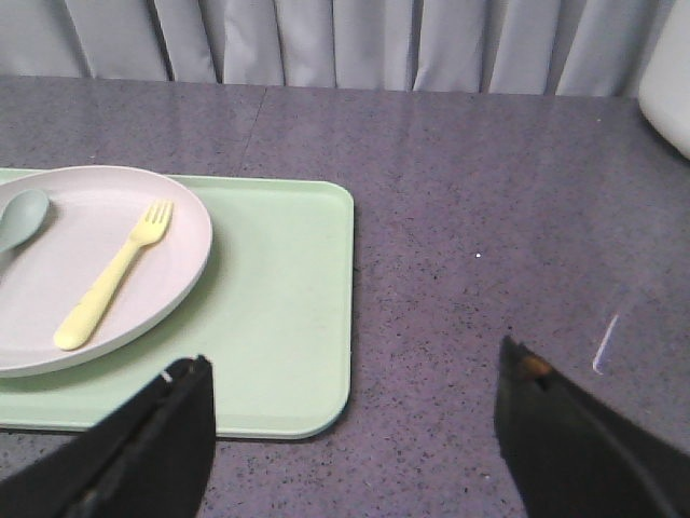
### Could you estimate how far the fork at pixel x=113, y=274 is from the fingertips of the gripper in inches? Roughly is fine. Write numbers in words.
fourteen inches

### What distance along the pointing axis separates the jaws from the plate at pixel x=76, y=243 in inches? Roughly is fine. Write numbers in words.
thirteen inches

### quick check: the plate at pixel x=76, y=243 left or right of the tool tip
left

